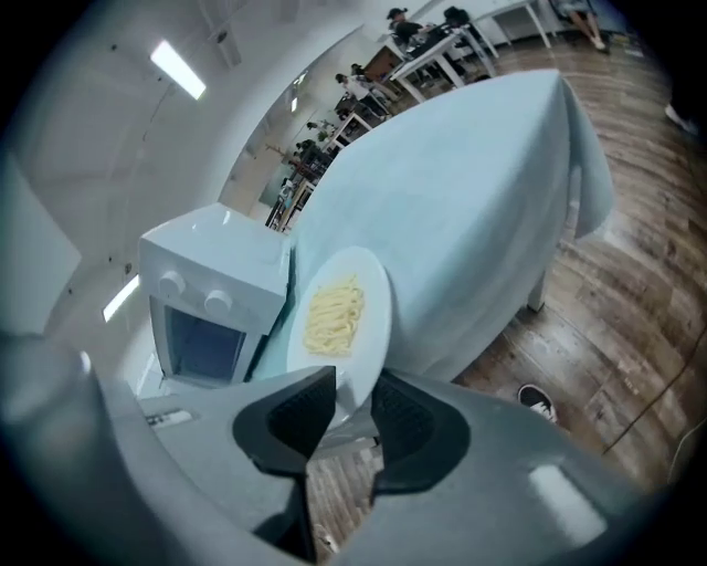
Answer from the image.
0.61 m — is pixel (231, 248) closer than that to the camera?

Yep.

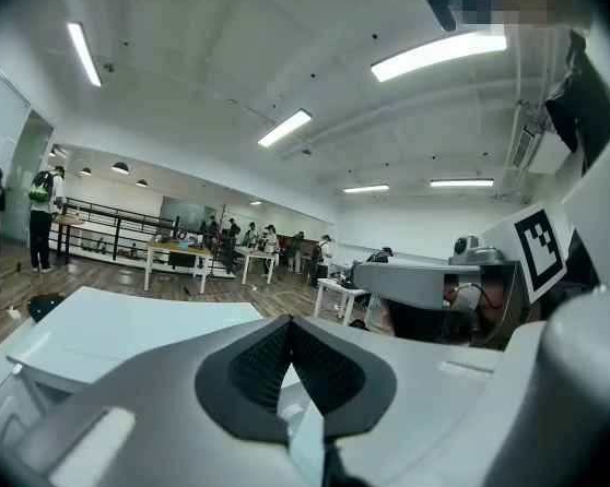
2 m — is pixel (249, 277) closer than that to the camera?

Nope.

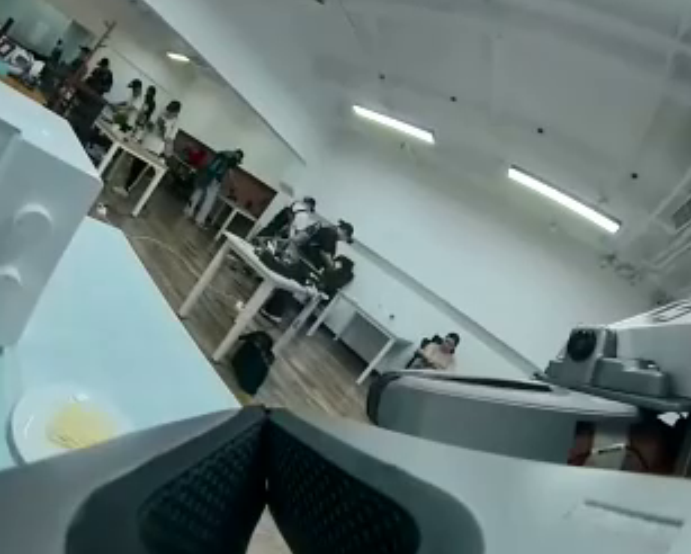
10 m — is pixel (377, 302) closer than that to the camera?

Yep.

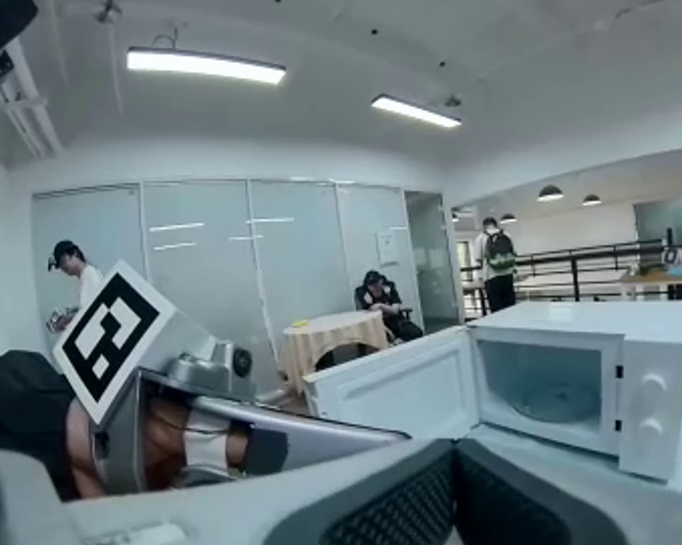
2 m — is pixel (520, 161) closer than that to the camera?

Nope.

